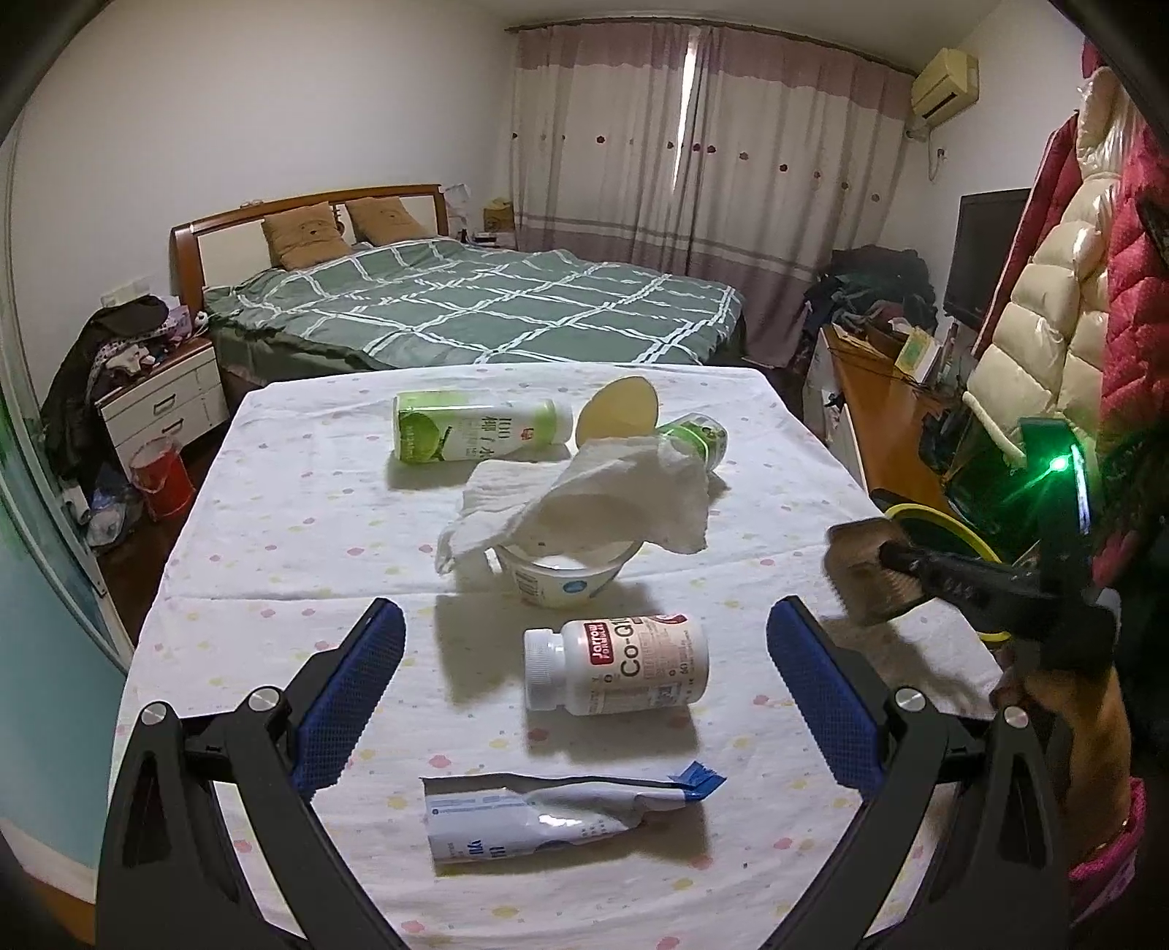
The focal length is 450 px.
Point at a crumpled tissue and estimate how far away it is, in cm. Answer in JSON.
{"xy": [584, 501], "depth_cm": 22.1}
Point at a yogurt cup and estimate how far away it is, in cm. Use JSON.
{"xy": [562, 574], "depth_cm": 22.1}
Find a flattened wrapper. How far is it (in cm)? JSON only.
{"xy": [554, 814], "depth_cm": 14.4}
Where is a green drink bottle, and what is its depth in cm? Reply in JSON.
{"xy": [476, 434], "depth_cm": 34.9}
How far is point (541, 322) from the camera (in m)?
1.270
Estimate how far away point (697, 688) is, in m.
0.187
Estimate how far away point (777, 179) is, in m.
2.261
